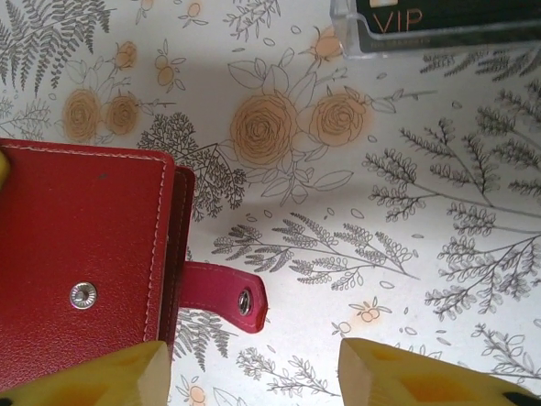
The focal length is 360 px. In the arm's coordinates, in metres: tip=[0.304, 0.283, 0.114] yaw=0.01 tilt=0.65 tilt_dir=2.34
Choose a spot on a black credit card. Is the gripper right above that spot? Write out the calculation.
Black credit card: at (407, 25)
Going straight down, the gripper lands at: (342, 292)
Error right in the picture ≈ 0.035 m
Error up in the picture ≈ 0.118 m
Picture right, in the arm's axes = (cos(yaw), sin(yaw)) = (cos(0.01), sin(0.01)) = (1.000, 0.010)
Picture up, in the arm's axes = (-sin(yaw), cos(yaw)) = (-0.010, 1.000)
Move = error right × picture right + error up × picture up = 0.035 × (1.000, 0.010) + 0.118 × (-0.010, 1.000) = (0.034, 0.118) m
New position = tip + move = (0.304, 0.283) + (0.034, 0.118) = (0.338, 0.401) m
Distance to move = √(0.034² + 0.118²) = 0.123 m
Lined up (within 0.02 m)? 0.123 ≥ 0.02, so no
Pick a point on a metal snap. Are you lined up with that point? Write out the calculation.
Metal snap: at (83, 293)
Going straight down, the gripper lands at: (342, 292)
Error right in the picture ≈ -0.062 m
Error up in the picture ≈ 0.013 m
Picture right, in the arm's axes = (cos(yaw), sin(yaw)) = (cos(0.01), sin(0.01)) = (1.000, 0.010)
Picture up, in the arm's axes = (-sin(yaw), cos(yaw)) = (-0.010, 1.000)
Move = error right × picture right + error up × picture up = -0.062 × (1.000, 0.010) + 0.013 × (-0.010, 1.000) = (-0.062, 0.012) m
New position = tip + move = (0.304, 0.283) + (-0.062, 0.012) = (0.242, 0.295) m
Distance to move = √((-0.062)² + 0.012²) = 0.063 m
Lined up (within 0.02 m)? 0.063 ≥ 0.02, so no
